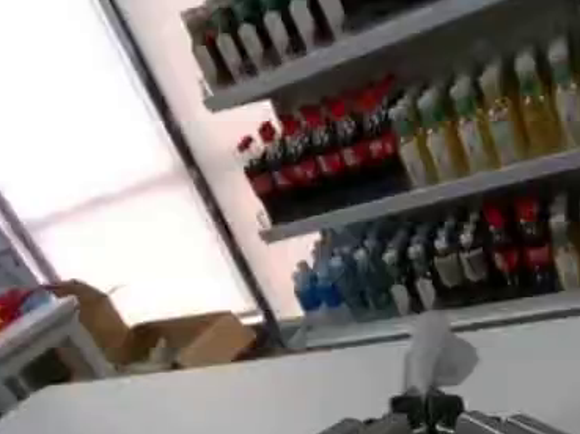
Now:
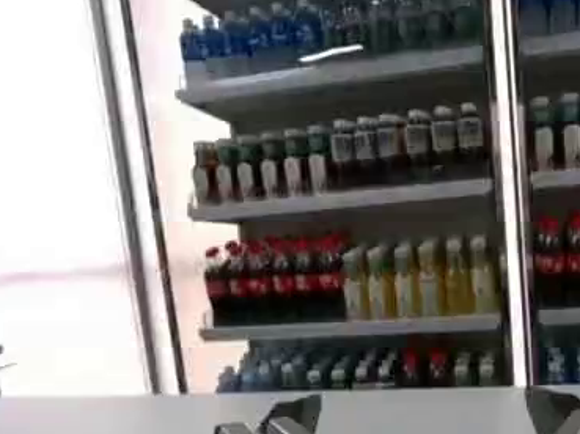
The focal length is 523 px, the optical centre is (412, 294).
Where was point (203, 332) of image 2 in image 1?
[264, 234]
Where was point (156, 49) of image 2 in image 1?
out of view
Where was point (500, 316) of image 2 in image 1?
out of view
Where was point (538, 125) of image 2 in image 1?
out of view
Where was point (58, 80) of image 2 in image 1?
out of view
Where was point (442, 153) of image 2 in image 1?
out of view
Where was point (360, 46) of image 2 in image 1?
out of view
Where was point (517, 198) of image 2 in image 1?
out of view
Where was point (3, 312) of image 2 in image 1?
[94, 240]
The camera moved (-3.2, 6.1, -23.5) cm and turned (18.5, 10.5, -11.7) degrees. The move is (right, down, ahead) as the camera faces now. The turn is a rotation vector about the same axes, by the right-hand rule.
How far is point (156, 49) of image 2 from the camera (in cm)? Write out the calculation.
Match in image 1: out of view, so can't triangulate
Estimated depth ≈ 203.9 cm
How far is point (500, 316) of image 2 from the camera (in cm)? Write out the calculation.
Match in image 1: out of view, so can't triangulate
Estimated depth ≈ 138.5 cm
